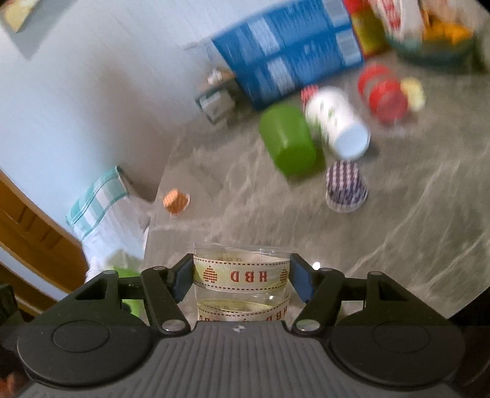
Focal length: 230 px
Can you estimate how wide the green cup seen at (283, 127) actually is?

roughly 6.2 cm

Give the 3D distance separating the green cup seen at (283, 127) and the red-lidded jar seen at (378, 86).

roughly 15.4 cm

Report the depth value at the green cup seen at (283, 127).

roughly 28.7 cm

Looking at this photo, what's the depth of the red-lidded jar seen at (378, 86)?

roughly 24.2 cm

